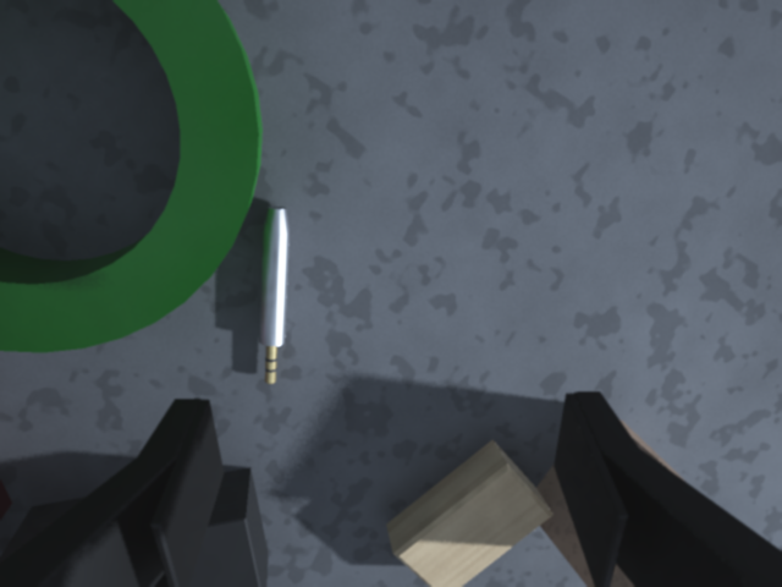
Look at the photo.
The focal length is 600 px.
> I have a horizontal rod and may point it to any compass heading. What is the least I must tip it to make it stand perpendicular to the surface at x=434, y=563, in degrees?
90°.
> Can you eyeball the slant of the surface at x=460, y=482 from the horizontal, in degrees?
90°.
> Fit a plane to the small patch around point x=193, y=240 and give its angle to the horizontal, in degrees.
0°.
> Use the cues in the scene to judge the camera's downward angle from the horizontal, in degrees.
70°.
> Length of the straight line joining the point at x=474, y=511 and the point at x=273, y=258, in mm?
108 millimeters.
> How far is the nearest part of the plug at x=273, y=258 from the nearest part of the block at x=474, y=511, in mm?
70 millimeters.
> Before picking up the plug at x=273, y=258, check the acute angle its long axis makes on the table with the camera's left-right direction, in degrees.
85°.
